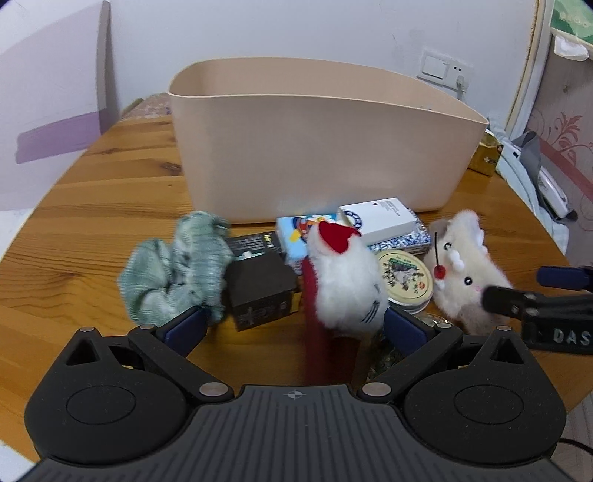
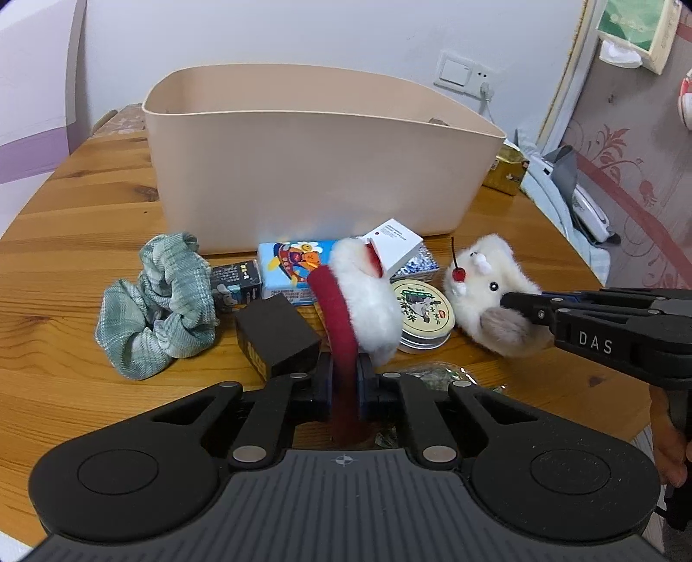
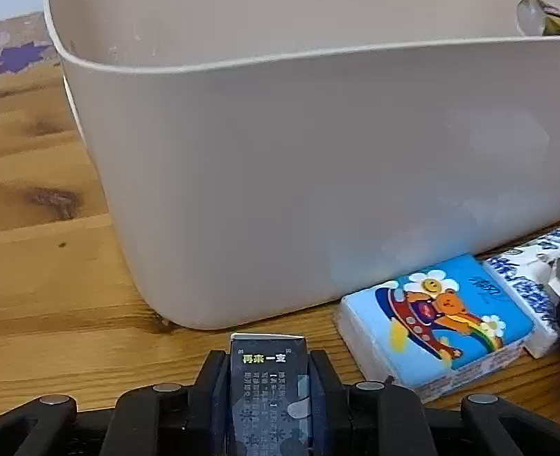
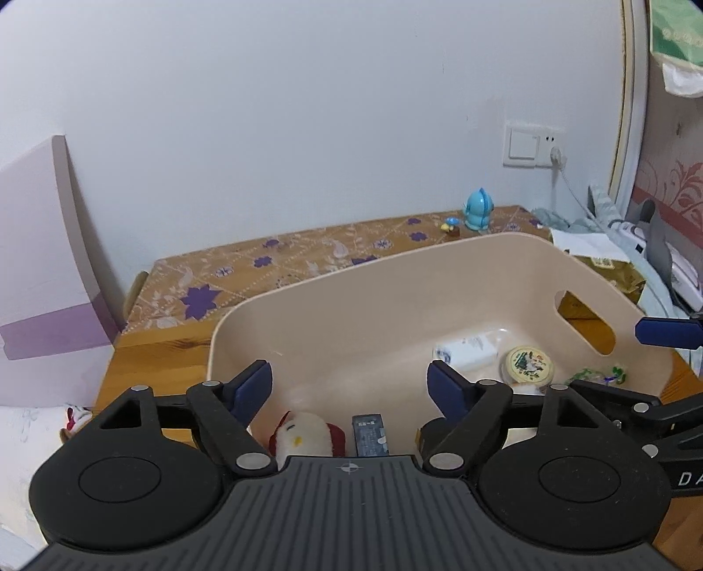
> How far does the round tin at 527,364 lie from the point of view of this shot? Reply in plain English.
From where the picture was taken, the round tin at 527,364 is about 10.7 inches away.
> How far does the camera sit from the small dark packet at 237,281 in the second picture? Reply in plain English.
The distance between the lens and the small dark packet at 237,281 in the second picture is 7.6 inches.
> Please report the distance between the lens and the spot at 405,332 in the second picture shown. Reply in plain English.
The camera depth at the spot at 405,332 in the second picture shown is 7.6 inches.
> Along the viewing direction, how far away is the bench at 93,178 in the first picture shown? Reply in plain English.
Measured from the camera, the bench at 93,178 in the first picture shown is 11.1 inches away.
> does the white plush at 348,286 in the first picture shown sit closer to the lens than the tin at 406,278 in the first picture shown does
yes
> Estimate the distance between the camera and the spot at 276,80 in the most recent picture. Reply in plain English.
The camera is separated from the spot at 276,80 in the most recent picture by 16.0 inches.
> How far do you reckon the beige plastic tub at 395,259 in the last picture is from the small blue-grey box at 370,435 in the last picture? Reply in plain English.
In the real scene, the beige plastic tub at 395,259 in the last picture and the small blue-grey box at 370,435 in the last picture are separated by 5.5 inches, point to point.
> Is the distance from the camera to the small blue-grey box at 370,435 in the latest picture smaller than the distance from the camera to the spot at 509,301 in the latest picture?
yes
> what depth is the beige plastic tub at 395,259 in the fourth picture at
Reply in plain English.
The beige plastic tub at 395,259 in the fourth picture appears at a camera distance of 10.1 inches.
